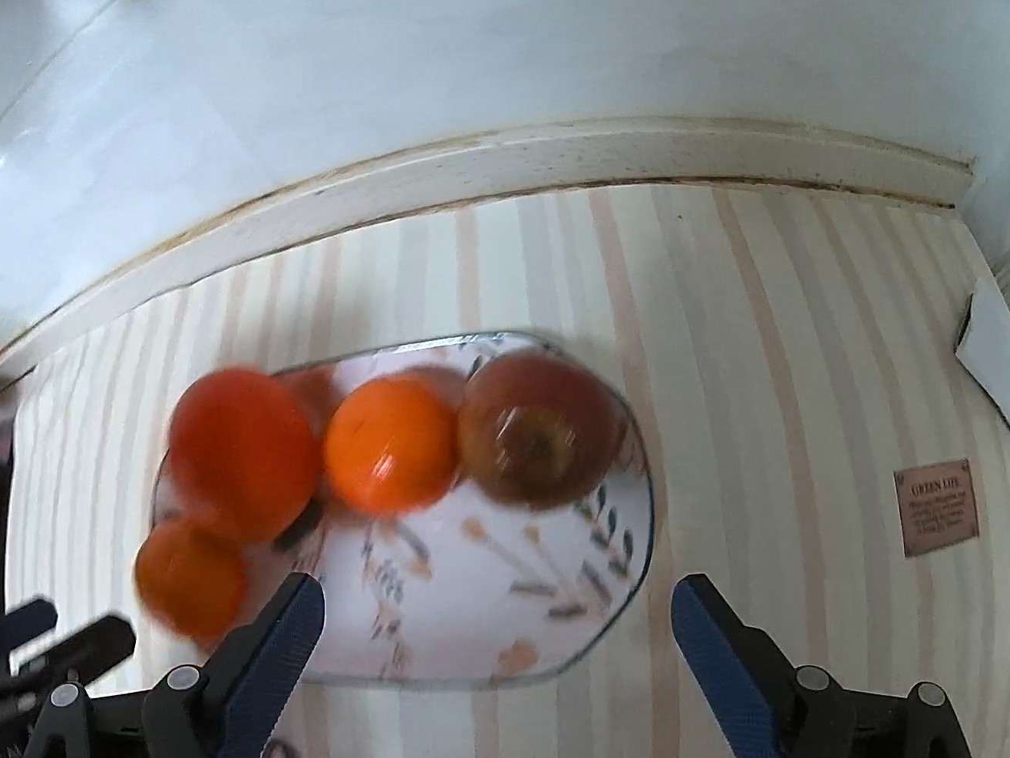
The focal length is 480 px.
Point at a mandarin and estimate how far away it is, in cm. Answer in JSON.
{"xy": [391, 445], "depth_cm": 18.6}
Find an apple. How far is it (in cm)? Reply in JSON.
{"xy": [538, 429], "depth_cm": 16.3}
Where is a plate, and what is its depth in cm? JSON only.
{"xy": [499, 603], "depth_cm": 20.9}
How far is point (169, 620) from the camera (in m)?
0.185
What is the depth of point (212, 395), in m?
0.183
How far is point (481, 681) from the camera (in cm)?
18.3
